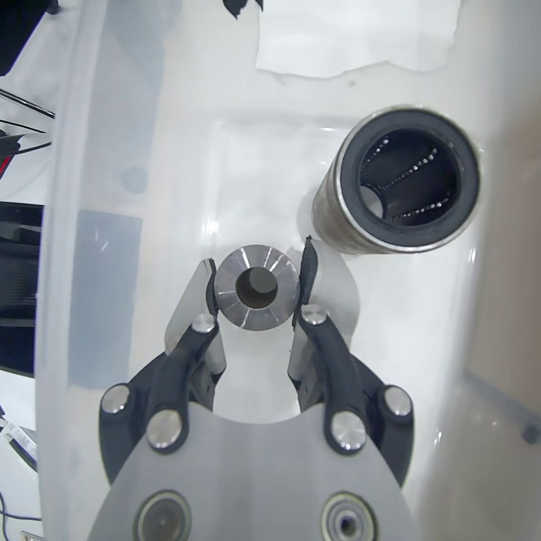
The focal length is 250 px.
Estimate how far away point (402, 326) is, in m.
0.150
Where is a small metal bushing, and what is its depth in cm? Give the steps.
Pixel: (234, 307)
Endpoints: (256, 245), (256, 331)
Span in the image = 331 − 245 = 86 px
Real span ≈ 3.7 cm
Depth = focal length × real span / span in the image = 250 × 3.7 / 86 = 10.8 cm
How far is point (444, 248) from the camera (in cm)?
14.7
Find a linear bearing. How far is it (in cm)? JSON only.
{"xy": [399, 185], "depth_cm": 11.9}
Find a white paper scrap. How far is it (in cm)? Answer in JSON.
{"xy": [353, 36], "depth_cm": 14.9}
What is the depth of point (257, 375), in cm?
15.8
